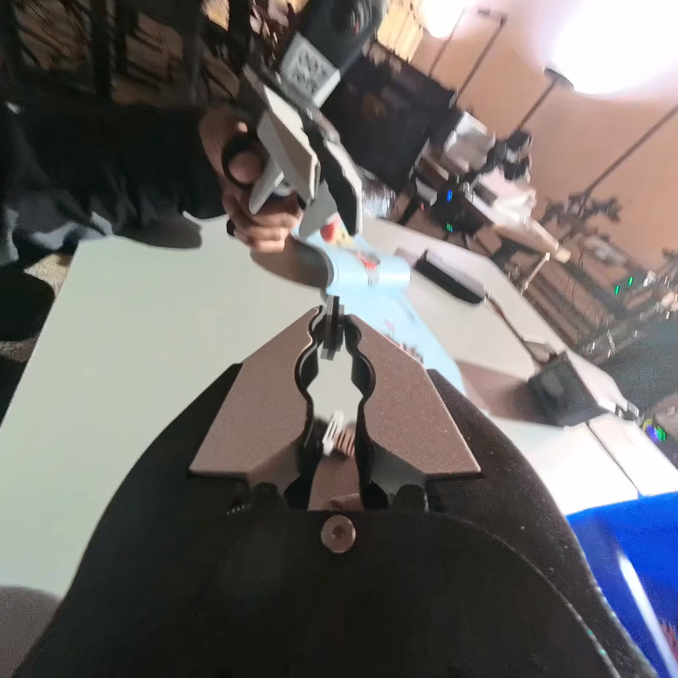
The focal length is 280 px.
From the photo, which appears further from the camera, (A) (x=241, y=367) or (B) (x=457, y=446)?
(A) (x=241, y=367)

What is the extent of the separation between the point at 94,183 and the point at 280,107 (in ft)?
0.471

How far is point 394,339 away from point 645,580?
12.47 inches

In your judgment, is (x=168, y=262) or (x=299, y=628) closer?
(x=299, y=628)

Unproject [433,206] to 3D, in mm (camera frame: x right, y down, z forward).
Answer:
(429, -604, 1292)

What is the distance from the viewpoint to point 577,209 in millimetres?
2670

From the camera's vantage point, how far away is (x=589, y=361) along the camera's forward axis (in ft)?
8.419

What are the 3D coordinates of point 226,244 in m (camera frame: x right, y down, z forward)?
(-0.118, -0.099, 0.299)

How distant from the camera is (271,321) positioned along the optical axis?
0.258 metres

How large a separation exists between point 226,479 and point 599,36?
5446 millimetres

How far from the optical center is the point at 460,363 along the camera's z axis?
0.357 meters

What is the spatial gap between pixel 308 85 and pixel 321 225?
12.6cm

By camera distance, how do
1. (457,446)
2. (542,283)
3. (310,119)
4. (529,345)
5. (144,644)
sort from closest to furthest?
(144,644), (457,446), (310,119), (529,345), (542,283)

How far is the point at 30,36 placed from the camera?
190.1 centimetres

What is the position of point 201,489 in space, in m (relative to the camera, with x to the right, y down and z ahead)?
(-0.029, 0.032, 0.060)

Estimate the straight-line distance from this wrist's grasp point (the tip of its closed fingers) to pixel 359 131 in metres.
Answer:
1.331

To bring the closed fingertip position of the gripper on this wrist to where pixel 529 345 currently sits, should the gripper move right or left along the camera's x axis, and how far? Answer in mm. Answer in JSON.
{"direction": "right", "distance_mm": 334}

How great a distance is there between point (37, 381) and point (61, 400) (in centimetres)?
1.7

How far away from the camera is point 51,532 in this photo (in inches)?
4.84

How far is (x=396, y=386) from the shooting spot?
89 mm

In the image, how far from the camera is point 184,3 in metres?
1.080

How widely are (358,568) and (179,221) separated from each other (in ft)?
1.085

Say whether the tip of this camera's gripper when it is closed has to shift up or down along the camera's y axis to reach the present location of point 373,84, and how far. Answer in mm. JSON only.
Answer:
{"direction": "up", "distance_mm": 984}

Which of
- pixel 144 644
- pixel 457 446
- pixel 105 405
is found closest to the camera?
pixel 144 644

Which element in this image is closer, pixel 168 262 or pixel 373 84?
pixel 168 262

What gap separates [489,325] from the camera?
47.1cm

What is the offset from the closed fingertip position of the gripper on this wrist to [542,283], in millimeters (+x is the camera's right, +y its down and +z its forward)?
(2130, -563, 2821)
